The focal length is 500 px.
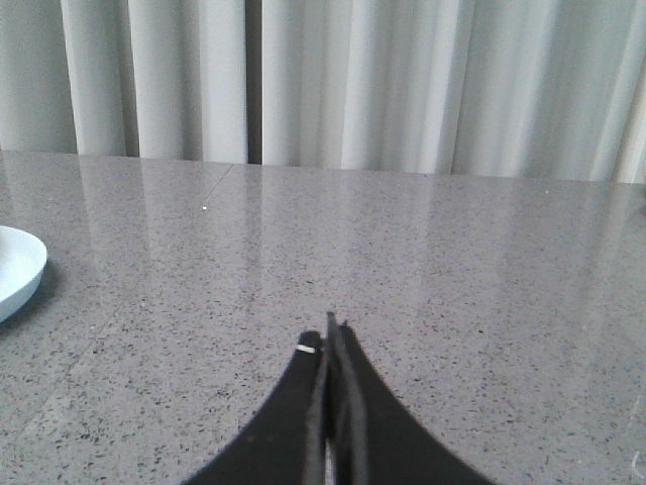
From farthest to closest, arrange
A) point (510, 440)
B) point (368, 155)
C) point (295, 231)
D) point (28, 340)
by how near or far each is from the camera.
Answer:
point (368, 155)
point (295, 231)
point (28, 340)
point (510, 440)

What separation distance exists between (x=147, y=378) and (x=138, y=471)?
61 mm

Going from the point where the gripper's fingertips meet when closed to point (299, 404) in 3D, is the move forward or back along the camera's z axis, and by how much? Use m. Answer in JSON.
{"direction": "back", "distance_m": 0.036}

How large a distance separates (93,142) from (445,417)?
0.64 metres

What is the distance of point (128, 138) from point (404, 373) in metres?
0.60

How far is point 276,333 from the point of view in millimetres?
307

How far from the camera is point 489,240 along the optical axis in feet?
1.55

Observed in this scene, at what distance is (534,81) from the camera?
65.2 cm

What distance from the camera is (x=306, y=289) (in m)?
0.36

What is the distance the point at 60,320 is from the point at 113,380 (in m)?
0.08

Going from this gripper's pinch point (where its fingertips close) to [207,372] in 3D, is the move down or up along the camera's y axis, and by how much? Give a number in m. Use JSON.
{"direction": "down", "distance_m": 0.045}

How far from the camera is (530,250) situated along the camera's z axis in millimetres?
455

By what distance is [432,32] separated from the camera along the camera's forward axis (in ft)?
2.09

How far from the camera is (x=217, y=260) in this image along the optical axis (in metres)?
0.40

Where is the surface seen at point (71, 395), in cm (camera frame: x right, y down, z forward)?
(-12.4, 8.2, 24.9)

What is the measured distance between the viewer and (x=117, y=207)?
1.669ft

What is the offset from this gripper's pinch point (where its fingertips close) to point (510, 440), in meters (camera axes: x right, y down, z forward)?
(0.086, 0.066, 0.119)

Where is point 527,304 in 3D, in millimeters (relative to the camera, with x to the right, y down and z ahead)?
(149, 53, 359)

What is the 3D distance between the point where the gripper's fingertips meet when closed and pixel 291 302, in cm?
22.9

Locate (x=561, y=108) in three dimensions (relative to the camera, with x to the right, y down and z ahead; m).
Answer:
(0.334, -0.168, 0.692)

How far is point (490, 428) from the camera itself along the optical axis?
241 mm

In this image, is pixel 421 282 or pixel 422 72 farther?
pixel 422 72

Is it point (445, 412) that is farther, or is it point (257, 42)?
point (257, 42)

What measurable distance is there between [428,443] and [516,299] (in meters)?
0.32

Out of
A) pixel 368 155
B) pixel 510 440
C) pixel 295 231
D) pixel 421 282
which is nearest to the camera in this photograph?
pixel 510 440

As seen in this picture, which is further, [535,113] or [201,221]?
[535,113]

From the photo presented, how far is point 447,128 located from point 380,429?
651 millimetres
